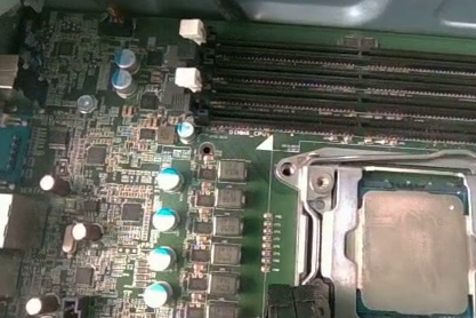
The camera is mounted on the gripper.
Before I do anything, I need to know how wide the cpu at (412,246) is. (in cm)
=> ~4.1 centimetres.
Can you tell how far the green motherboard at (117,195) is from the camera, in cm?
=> ~17.3 centimetres.
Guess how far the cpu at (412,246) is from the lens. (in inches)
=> ~6.5 inches.
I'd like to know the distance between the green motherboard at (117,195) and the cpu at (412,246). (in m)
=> ~0.112 metres.
